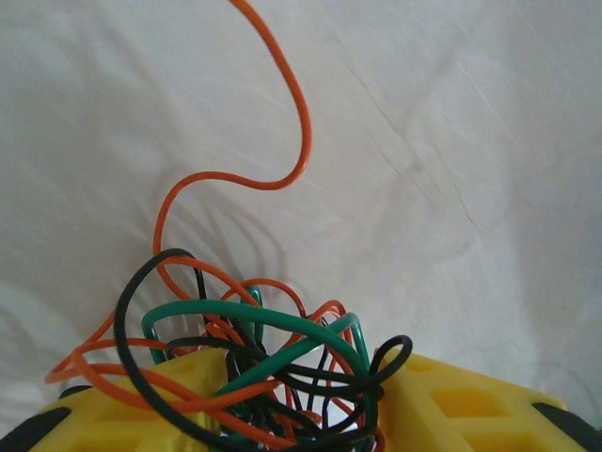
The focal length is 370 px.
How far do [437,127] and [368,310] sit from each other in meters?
0.08

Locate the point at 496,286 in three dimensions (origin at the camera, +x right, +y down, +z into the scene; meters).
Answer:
(0.106, 0.031, 0.194)

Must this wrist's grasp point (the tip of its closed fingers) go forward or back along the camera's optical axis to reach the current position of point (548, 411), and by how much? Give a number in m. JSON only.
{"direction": "back", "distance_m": 0.031}

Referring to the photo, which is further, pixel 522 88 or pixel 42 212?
pixel 522 88

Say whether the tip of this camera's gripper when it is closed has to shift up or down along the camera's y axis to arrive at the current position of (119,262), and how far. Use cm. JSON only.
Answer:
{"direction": "up", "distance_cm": 2.6}

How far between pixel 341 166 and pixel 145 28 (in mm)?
69

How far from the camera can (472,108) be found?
152 mm

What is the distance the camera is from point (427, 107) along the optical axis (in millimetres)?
139

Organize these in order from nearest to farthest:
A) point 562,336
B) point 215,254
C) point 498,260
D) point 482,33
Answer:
point 215,254, point 482,33, point 498,260, point 562,336

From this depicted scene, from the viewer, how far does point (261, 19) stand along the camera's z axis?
0.324 ft

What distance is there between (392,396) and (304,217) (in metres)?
0.06

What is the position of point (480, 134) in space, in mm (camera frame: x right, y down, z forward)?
(80, -40, 158)

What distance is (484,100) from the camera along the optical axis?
0.507 feet

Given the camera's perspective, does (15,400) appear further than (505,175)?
No

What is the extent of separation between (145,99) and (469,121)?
12.7cm

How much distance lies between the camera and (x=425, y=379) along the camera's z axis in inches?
2.84

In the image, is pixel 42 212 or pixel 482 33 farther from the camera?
pixel 482 33

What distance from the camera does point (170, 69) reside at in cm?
9.2

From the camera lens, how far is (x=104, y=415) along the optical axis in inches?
2.46

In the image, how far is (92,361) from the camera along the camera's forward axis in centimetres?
10.0

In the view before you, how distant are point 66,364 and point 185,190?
55mm

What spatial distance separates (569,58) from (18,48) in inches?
8.75

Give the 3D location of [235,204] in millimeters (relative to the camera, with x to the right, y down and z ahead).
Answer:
(-18, -7, 109)

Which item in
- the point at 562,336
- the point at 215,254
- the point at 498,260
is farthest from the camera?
the point at 562,336

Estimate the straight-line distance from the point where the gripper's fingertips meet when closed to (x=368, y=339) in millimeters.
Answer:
68

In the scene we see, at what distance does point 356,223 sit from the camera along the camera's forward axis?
135 millimetres

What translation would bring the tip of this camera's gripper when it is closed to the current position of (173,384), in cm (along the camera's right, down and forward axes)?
(-2.3, -0.7, -2.6)
